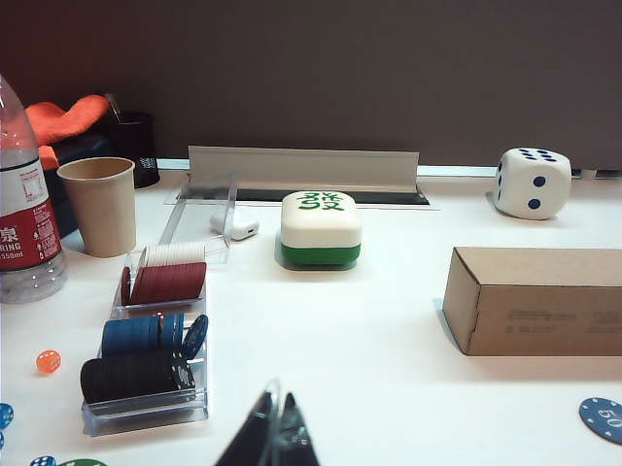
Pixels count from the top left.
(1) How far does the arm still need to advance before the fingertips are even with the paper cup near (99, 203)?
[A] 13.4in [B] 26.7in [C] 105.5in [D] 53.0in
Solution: A
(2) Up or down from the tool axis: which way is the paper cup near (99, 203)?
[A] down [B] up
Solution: A
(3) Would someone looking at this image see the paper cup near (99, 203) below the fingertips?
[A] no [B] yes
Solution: A
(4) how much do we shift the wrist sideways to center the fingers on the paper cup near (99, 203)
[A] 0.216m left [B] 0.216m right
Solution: A
